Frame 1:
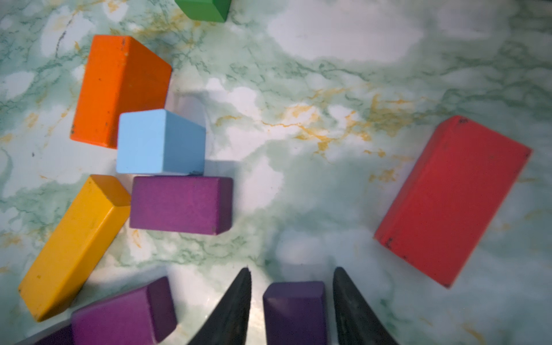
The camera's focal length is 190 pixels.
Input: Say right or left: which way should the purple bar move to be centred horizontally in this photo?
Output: right
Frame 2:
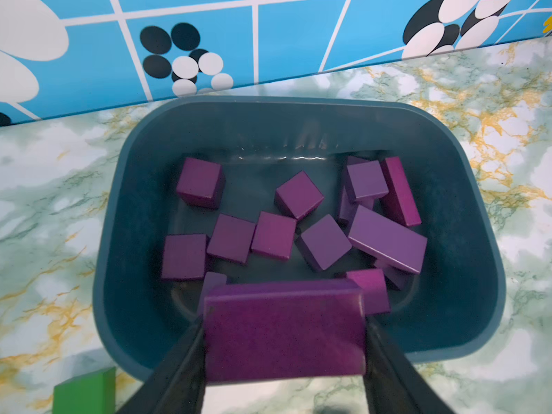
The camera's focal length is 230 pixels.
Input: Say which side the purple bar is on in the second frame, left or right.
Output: right
